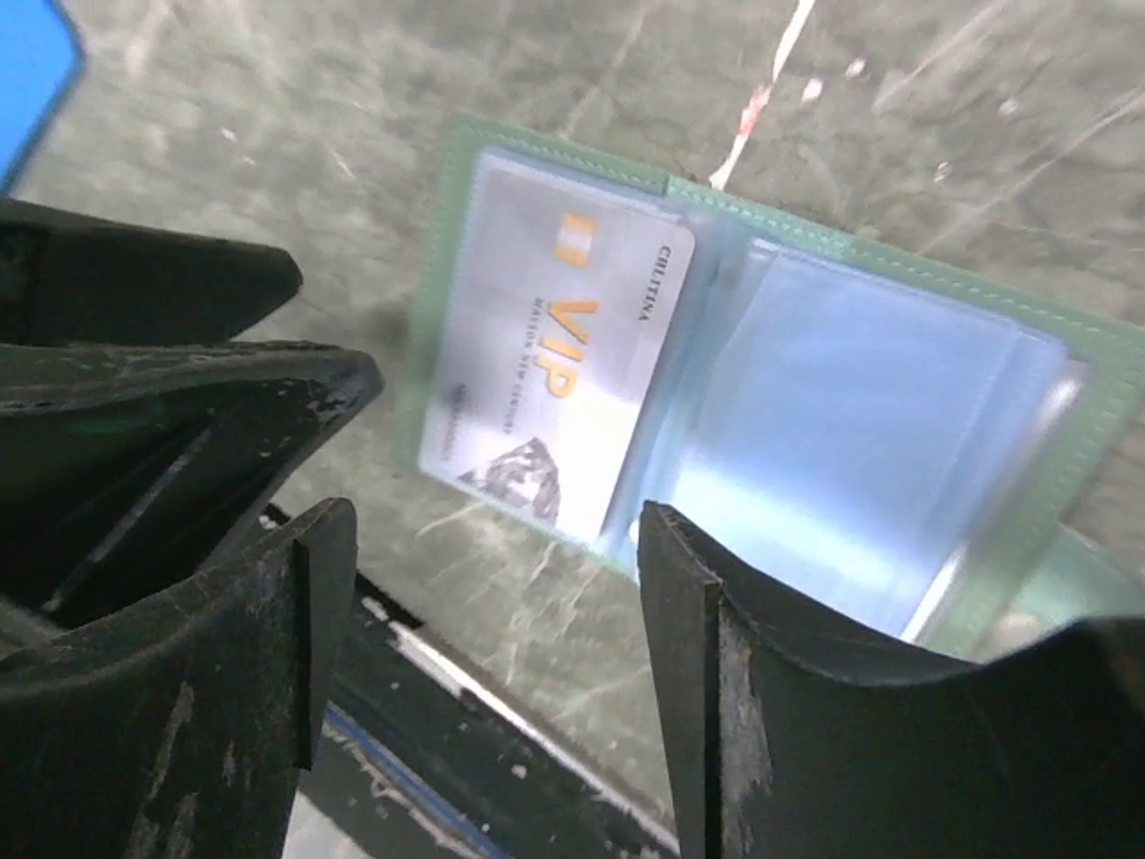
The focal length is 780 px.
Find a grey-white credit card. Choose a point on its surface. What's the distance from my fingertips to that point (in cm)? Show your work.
Where the fingertips would meet: pixel (495, 523), depth: about 14.9 cm
Grey-white credit card: pixel (576, 251), depth: about 18.4 cm
Ahead = object depth - fingertip depth = 18.4 - 14.9 = 3.5 cm
Right of the fingertips: about 1.8 cm
Down from the fingertips: about -6.0 cm
Distance = sqrt(ahead^2 + right^2 + down^2) = sqrt(3.5^2 + 1.8^2 + (-6.0)^2) = 7.2 cm
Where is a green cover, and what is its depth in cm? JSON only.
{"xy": [1120, 349], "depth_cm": 14.6}
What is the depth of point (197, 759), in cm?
8.0
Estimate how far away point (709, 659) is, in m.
0.09
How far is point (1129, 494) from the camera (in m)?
0.15
